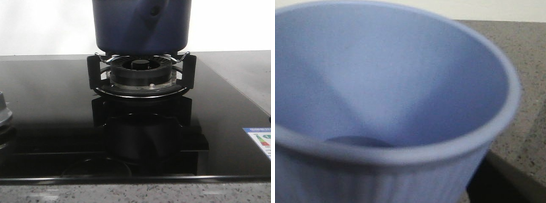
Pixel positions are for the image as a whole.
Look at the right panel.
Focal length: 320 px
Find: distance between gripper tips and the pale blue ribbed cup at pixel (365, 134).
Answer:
25 mm
